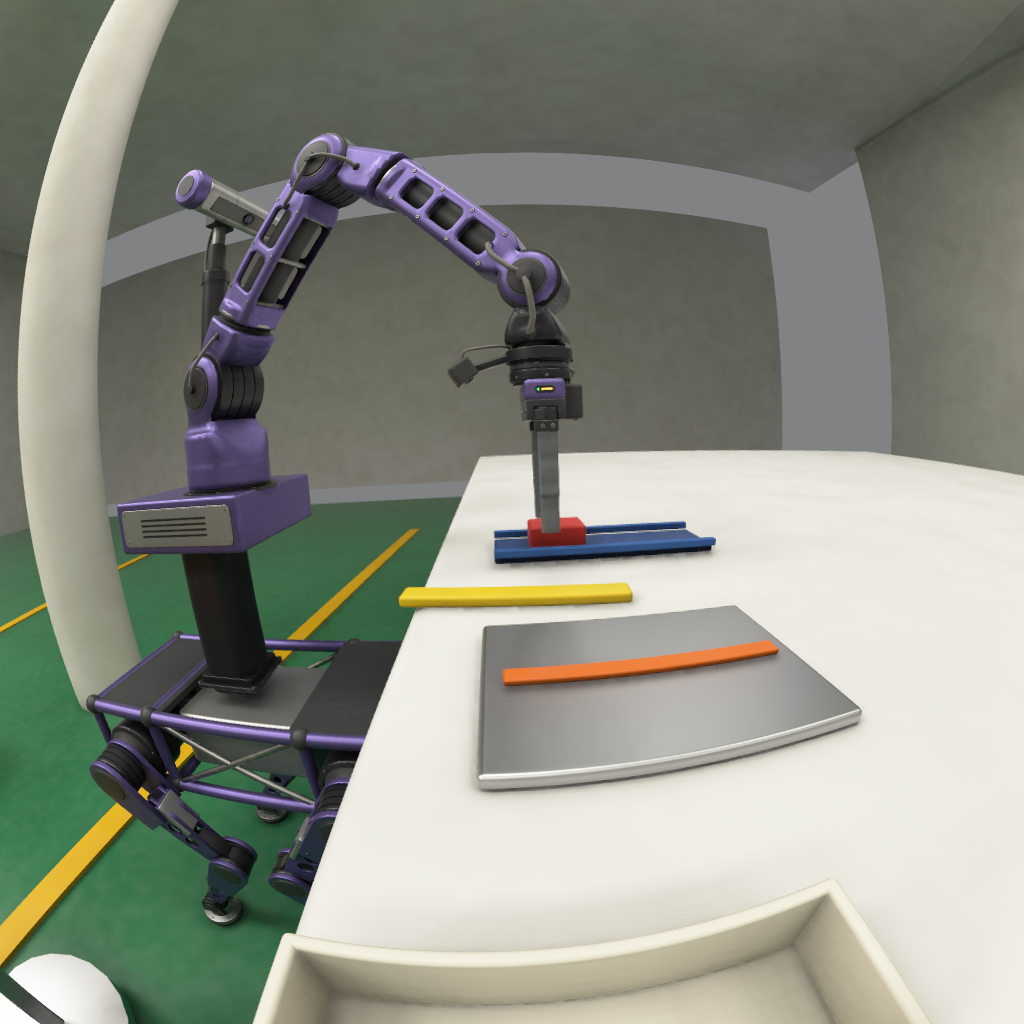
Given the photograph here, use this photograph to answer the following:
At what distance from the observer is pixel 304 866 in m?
0.541

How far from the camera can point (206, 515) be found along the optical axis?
1.813ft

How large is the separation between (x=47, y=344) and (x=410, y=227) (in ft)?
25.149

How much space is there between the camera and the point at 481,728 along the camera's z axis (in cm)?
23.5

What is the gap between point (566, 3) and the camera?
2.570m

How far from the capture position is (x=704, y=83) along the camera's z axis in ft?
11.866

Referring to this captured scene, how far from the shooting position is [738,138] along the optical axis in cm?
468.5

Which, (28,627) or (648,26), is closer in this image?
(28,627)

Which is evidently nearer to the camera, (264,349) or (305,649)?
(264,349)

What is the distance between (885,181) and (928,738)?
7533 mm

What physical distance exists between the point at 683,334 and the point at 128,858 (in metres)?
9.145

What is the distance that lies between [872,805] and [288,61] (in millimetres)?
6167

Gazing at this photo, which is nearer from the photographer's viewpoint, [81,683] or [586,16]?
[81,683]

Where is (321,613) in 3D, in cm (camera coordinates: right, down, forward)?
(-102.3, 54.5, 236.2)

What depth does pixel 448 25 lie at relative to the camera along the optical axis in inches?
112.68

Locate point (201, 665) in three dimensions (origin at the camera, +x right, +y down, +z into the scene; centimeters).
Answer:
(-58.6, 29.0, 72.8)

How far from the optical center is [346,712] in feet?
2.035

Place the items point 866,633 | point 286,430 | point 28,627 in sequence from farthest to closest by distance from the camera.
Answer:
point 286,430 > point 28,627 > point 866,633

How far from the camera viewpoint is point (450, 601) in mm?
430

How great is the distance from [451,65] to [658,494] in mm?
5574

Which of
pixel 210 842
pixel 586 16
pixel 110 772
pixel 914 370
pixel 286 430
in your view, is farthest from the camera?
pixel 286 430

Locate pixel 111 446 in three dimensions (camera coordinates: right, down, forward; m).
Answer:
(-8.724, -1.427, 7.653)

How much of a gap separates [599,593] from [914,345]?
665.1 cm
